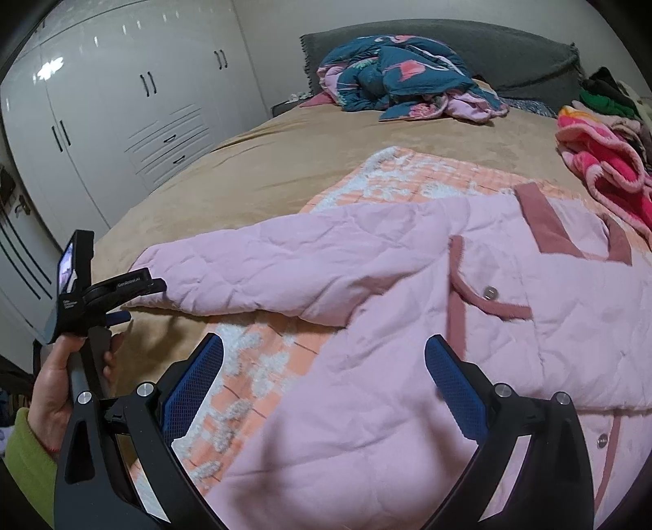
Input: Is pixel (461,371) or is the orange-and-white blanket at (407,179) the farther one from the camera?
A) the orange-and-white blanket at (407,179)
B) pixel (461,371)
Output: A
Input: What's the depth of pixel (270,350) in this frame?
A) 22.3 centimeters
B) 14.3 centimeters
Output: A
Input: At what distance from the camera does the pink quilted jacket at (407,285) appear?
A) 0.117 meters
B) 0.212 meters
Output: B
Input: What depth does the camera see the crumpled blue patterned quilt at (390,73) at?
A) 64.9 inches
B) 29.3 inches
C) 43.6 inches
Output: B
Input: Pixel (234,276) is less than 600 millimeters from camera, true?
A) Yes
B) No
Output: A
